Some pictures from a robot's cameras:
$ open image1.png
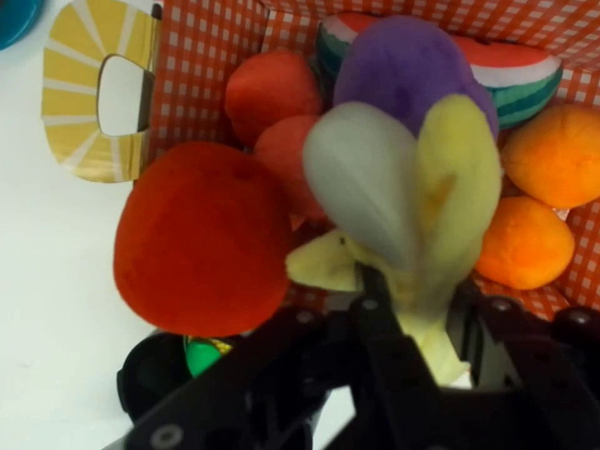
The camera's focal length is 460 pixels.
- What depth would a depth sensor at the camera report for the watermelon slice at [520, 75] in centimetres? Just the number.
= 22.4
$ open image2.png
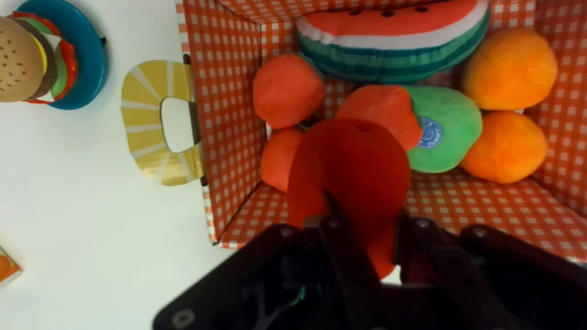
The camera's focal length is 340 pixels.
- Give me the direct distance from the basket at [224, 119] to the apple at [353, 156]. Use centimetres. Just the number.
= 11.6
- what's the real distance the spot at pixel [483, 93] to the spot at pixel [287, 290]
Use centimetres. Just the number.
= 20.1
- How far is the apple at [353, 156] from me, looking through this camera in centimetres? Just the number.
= 14.8
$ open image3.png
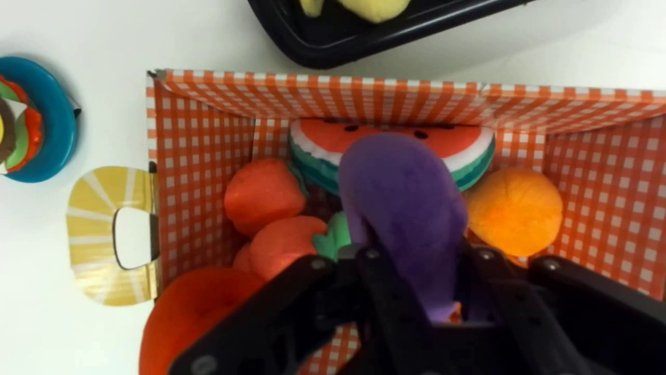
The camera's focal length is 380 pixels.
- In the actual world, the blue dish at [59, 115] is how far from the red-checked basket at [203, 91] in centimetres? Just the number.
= 17.4
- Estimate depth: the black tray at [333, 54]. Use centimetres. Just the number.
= 24.2
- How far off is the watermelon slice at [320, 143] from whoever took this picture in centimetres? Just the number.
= 23.7
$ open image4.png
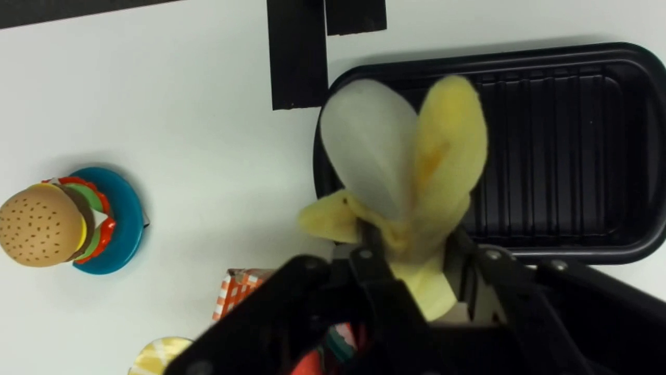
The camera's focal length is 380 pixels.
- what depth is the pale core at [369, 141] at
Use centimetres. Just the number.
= 15.8
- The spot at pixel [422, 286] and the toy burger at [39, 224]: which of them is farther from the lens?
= toy burger at [39, 224]
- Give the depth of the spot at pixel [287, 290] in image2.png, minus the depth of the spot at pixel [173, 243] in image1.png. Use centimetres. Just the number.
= -4.3
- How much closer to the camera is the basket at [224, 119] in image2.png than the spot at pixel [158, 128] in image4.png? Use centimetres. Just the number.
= 11.6
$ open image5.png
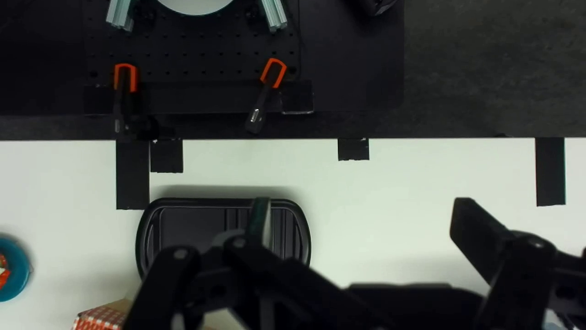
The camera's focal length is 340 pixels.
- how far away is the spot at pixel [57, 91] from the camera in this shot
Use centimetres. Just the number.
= 49.6
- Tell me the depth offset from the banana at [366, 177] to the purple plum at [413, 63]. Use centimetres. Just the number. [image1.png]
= 3.3
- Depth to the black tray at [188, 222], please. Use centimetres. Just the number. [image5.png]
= 51.2
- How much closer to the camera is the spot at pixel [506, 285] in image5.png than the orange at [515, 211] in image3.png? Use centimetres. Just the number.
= 14.5
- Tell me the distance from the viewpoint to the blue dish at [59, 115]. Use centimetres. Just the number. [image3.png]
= 29.8
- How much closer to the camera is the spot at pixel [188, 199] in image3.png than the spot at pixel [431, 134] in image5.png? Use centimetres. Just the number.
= 109.9
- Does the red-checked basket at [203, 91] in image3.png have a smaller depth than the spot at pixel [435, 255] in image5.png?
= yes
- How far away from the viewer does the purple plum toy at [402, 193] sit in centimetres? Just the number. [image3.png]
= 15.1
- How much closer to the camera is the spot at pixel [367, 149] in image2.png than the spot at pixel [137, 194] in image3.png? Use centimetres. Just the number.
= 5.0
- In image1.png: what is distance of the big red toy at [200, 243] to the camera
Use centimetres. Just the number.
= 16.4
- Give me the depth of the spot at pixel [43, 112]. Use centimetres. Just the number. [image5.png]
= 49.7
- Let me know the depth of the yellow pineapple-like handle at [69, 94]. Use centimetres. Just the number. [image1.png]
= 19.8
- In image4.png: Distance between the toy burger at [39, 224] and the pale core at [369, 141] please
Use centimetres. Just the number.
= 28.3
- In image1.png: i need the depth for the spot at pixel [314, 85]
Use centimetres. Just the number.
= 24.0
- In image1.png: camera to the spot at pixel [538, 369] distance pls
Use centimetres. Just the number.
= 9.1
